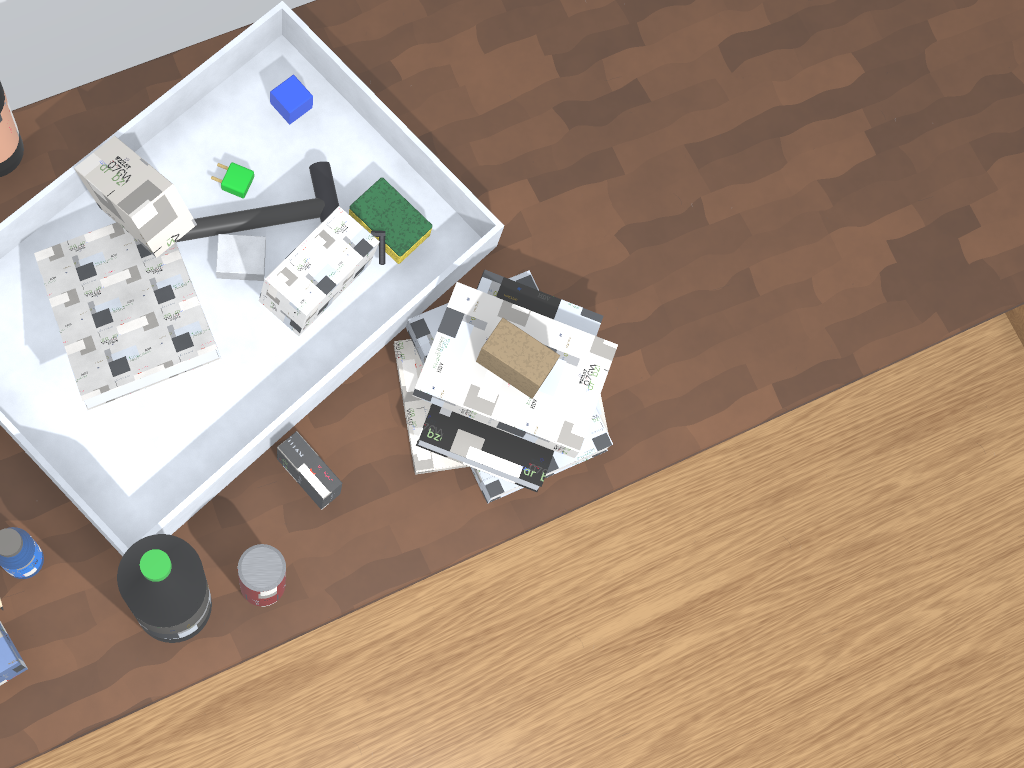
How far is the box at pixel <309, 470> from where the picture was taken? (in m)
Around 1.93 m
Along the viewing direction, how far away is the charger at pixel <235, 179>? (in m)
Around 2.06 m
Give me the range from the camera to the bottle at pixel <165, 587>. (in m)
Around 1.67 m
Where along the depth axis is the spot at <75, 432>, counting from the camera? (in m)
Around 1.97 m
What's the range from the camera to the spot at <287, 190>? (in m)
Around 2.09 m
Need to know if the spot at <503, 617> is further from the camera than the spot at <675, 189>.
Yes
i need the depth for the spot at <408, 161>
(in m)
Around 2.12 m
Give me the depth of the spot at <118, 517>. (in m)
Around 1.96 m
